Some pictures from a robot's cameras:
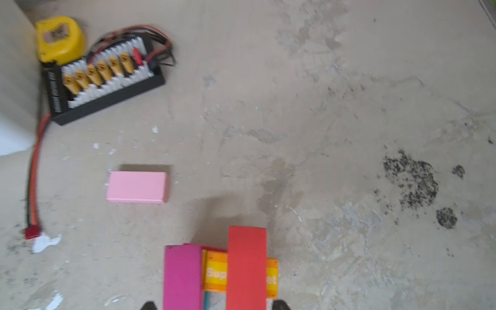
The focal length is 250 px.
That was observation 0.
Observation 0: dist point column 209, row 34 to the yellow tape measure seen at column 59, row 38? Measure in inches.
7.5 in
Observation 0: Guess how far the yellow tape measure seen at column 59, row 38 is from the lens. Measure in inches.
11.6 in
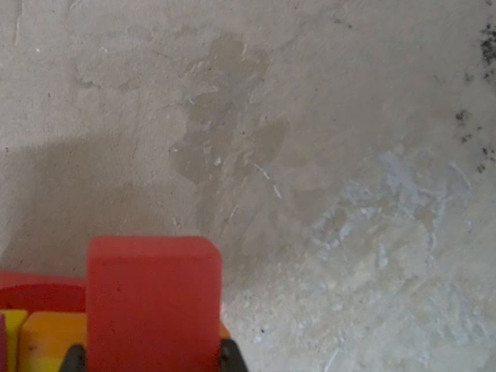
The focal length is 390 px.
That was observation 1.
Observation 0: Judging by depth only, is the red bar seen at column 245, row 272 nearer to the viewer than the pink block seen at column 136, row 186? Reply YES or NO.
YES
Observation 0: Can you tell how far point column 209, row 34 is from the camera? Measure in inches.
13.1 in
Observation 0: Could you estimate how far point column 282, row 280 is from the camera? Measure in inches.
9.3 in
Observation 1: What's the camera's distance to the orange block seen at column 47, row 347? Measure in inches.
3.9 in
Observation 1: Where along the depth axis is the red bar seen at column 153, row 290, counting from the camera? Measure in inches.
3.2 in
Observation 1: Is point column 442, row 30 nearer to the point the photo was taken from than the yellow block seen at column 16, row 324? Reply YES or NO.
NO
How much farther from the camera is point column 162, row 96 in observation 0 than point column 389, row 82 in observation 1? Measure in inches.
4.8 in
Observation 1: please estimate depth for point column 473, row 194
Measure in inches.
7.3 in
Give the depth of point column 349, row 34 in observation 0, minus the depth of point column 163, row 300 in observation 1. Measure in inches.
10.1 in
